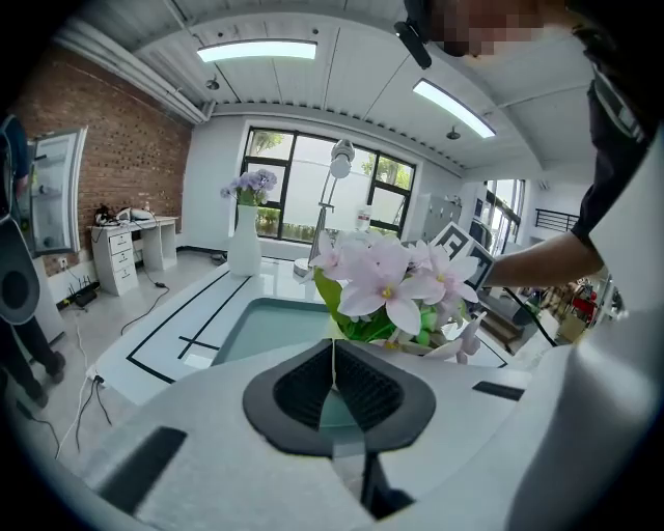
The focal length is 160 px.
farther from camera: pixel (392, 208) or pixel (201, 197)?
Seen from the camera, of pixel (392, 208) and pixel (201, 197) the further one is pixel (392, 208).

farther from camera: pixel (265, 328) or pixel (359, 135)?
Seen from the camera, of pixel (265, 328) and pixel (359, 135) the further one is pixel (359, 135).

the camera and pixel (415, 224) more than 4 m apart? Reply YES or NO.
NO

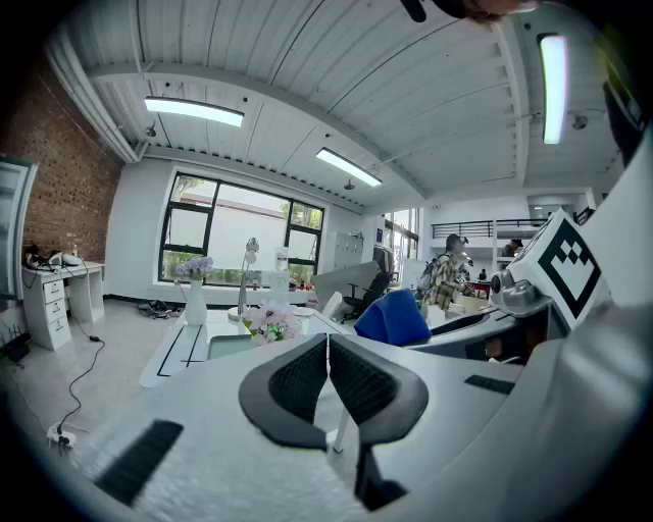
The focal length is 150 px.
farther from camera: pixel (371, 372) or pixel (407, 278)?
Seen from the camera, of pixel (371, 372) and pixel (407, 278) the further one is pixel (407, 278).

farther from camera: pixel (330, 400) or pixel (379, 136)?
Seen from the camera, of pixel (330, 400) and pixel (379, 136) the further one is pixel (379, 136).

the camera and pixel (234, 315) more than 1 m apart? Reply YES or NO.
NO

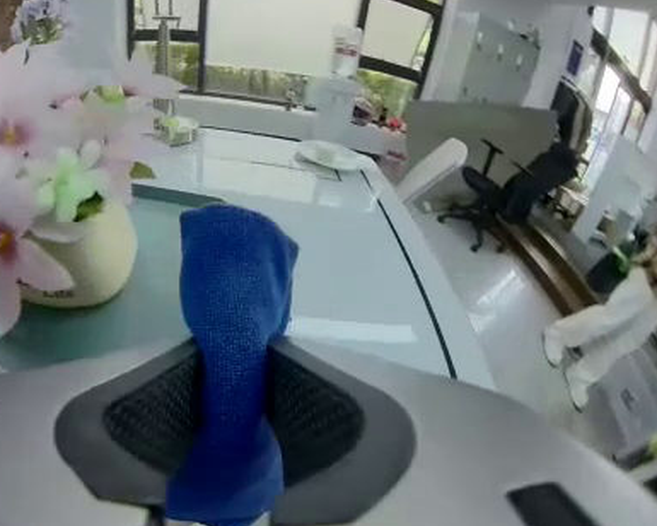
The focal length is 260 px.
farther from camera: pixel (325, 245) or pixel (234, 151)?
Seen from the camera, of pixel (325, 245) and pixel (234, 151) the further one is pixel (234, 151).

farther from camera: pixel (169, 371) or pixel (376, 77)?
Seen from the camera, of pixel (169, 371) and pixel (376, 77) the further one is pixel (376, 77).

the camera and pixel (389, 115) more than 1.4 m apart? Reply YES or NO.
YES

